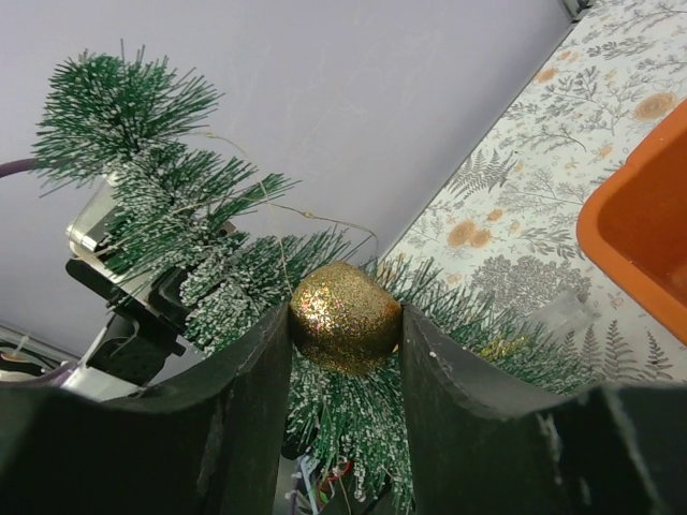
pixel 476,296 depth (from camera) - 51.8 centimeters.
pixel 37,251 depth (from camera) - 63.6 centimeters.
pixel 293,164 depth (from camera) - 70.3 centimeters.
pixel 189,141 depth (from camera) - 64.6 centimeters.
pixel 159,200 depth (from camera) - 16.0 centimeters.
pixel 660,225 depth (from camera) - 33.4 centimeters.
